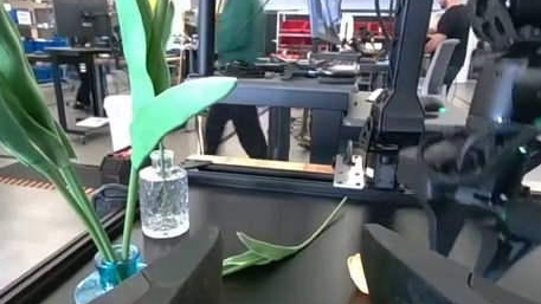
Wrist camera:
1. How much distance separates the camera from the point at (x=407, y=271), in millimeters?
79 mm
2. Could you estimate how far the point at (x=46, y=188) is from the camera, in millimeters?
2878 mm
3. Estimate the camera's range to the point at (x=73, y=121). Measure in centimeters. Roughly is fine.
447 cm
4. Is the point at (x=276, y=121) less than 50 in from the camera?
no
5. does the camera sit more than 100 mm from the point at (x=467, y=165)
yes
